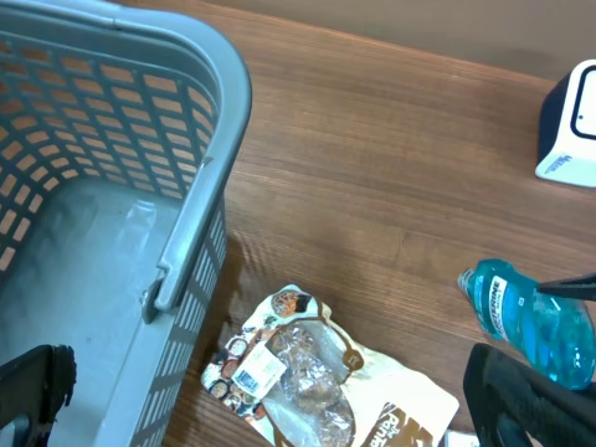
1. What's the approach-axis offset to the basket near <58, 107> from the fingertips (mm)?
307 millimeters
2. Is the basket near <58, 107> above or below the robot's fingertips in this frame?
Above
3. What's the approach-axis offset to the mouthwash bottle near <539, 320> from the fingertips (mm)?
156 millimeters
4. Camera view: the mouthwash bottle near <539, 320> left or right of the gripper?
Right
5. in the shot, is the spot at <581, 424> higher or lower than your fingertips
Lower
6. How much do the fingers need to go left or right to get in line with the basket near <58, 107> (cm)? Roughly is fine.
Left 19 centimeters
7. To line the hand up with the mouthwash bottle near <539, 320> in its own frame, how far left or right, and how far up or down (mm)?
Right 197 millimeters, down 115 millimeters
